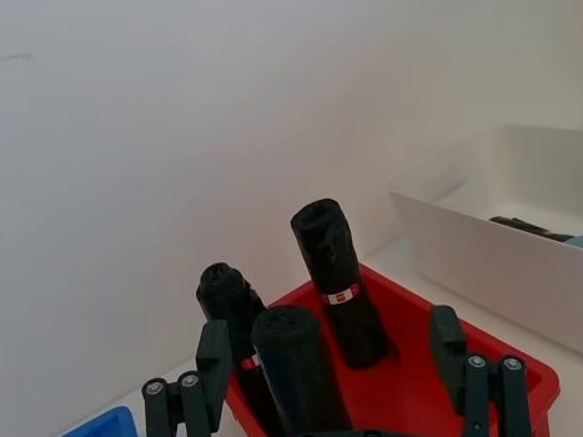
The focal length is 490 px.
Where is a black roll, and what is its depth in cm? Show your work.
Position in the image: (320, 225)
Endpoints: (319, 292), (361, 276)
Apparent size = √((361 - 319)² + (292 - 276)²) = 45 px
True size ≈ 3.8 cm
Depth = focal length · true size / apparent size = 490 · 3.8 / 45 = 41.4 cm
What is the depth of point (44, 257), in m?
0.453
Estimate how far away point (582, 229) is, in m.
0.548
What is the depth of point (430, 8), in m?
0.614
